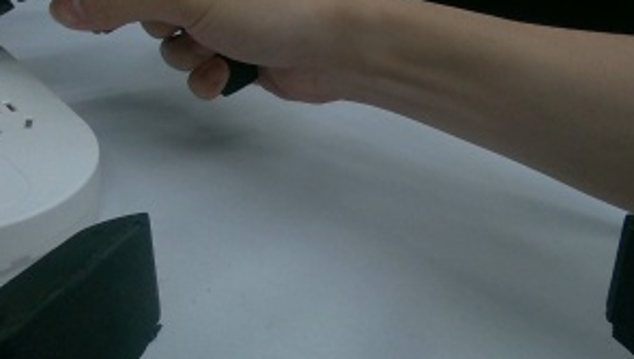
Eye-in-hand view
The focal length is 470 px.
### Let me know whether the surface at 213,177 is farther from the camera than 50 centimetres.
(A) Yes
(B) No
(B)

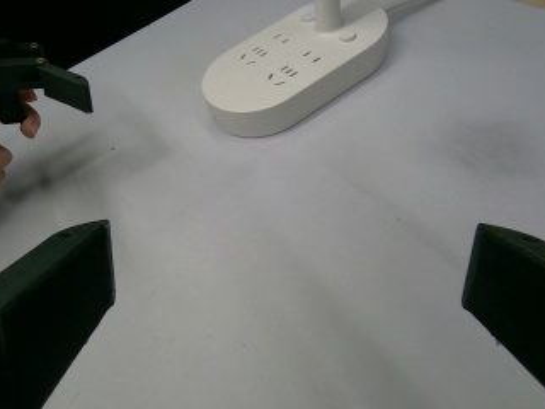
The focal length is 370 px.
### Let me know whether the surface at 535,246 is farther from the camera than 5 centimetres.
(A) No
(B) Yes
(B)

